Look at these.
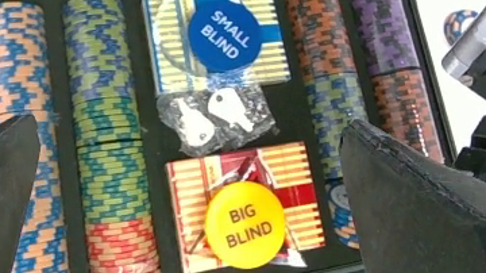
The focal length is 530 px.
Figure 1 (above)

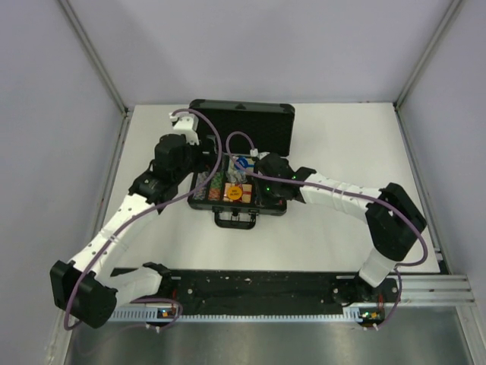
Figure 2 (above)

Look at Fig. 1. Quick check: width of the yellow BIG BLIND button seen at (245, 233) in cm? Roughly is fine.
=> 5
